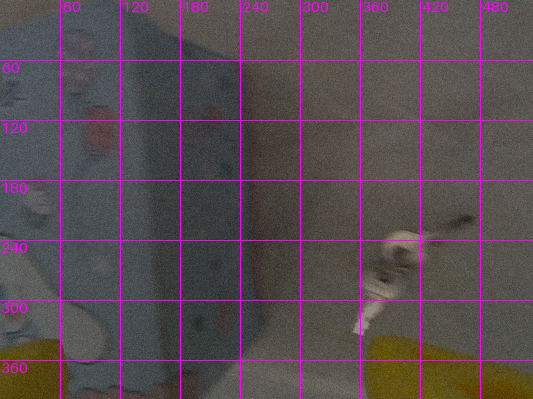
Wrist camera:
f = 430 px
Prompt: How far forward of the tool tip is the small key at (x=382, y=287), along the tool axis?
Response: 5.8 cm.

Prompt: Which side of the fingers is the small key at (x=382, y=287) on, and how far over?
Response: 6.3 cm to the right.

